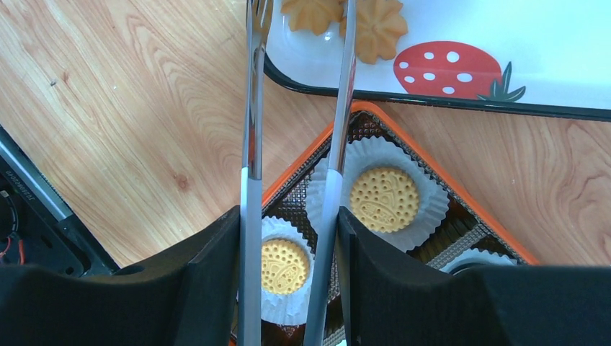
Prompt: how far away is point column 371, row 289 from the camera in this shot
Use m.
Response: That's 0.069 metres.

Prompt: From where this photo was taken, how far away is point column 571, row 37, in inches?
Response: Looks like 7.3 inches.

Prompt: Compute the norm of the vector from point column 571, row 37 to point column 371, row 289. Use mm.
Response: Best guess: 215 millimetres.

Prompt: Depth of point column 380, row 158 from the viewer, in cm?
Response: Close to 21.5 centimetres.

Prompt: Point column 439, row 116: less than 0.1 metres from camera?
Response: Nope

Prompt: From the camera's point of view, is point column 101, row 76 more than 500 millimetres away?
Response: Nope

